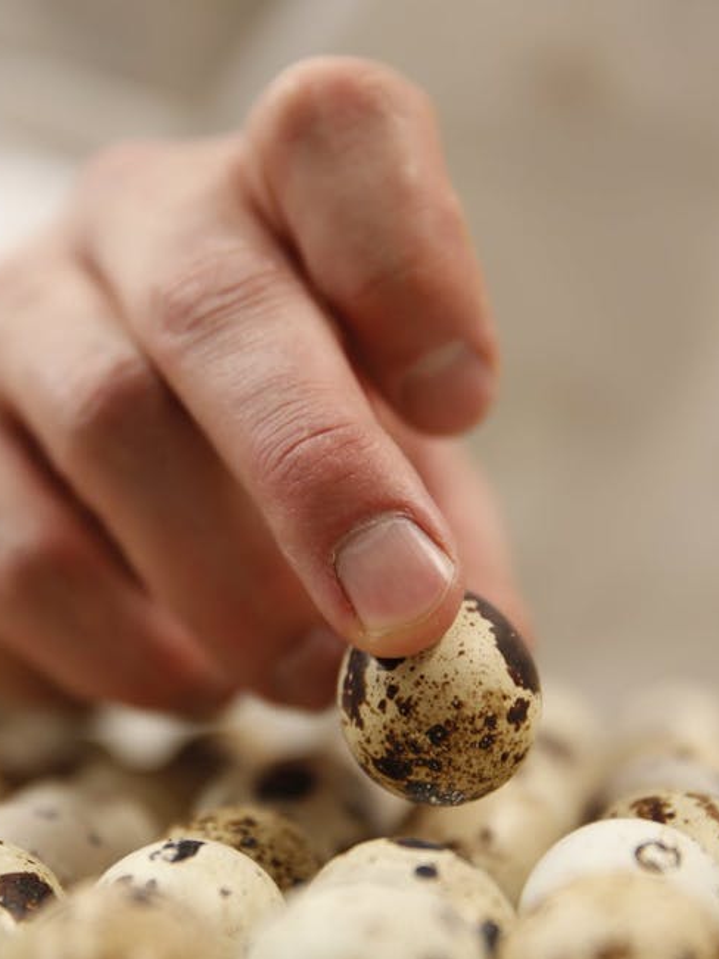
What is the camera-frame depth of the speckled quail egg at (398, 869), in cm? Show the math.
Edges: (332, 858), (513, 916)
Real size across the line of sight ≈ 2.2 cm
Size in the image = √((513 - 332)² + (916 - 858)²) = 190 px
Focal length ≈ 2920 px
Distance from the camera = focal length × real size / size in the image = 2920 × 2.2 / 190 = 33.8 cm
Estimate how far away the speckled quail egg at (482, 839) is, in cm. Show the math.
Edges: (543, 760), (465, 858)
Real size across the line of sight ≈ 1.7 cm
Size in the image = √((543 - 465)² + (858 - 760)²) = 125 px
Distance from the camera = focal length × real size / size in the image = 2920 × 1.7 / 125 = 39.7 cm
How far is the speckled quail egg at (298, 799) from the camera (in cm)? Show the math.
Edges: (215, 777), (373, 835)
Real size across the line of sight ≈ 2.3 cm
Size in the image = √((373 - 215)² + (835 - 777)²) = 168 px
Distance from the camera = focal length × real size / size in the image = 2920 × 2.3 / 168 = 40.0 cm
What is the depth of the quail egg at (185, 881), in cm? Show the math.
Edges: (96, 881), (283, 902)
Real size across the line of sight ≈ 2.2 cm
Size in the image = √((283 - 96)² + (902 - 881)²) = 188 px
Distance from the camera = focal length × real size / size in the image = 2920 × 2.2 / 188 = 34.2 cm
